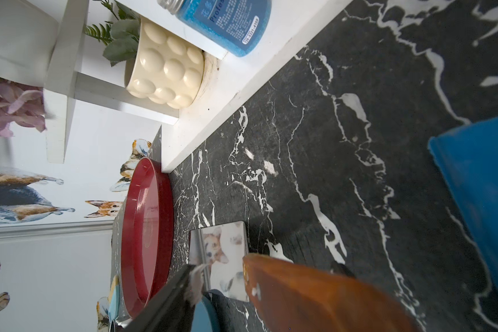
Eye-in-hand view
[request] Advancing 40 centimetres: do the gripper fingertips pass the red plate at column 147, row 231?
[reply] yes
[request] The red plate at column 147, row 231 is fixed. To meet it, should the jar at column 229, row 15 go farther from the camera or closer to the camera? Reply with one of those two words.
[reply] farther
[request] Which way must the jar at column 229, row 15 move, left or right in the image, to line up with the gripper?
[reply] right
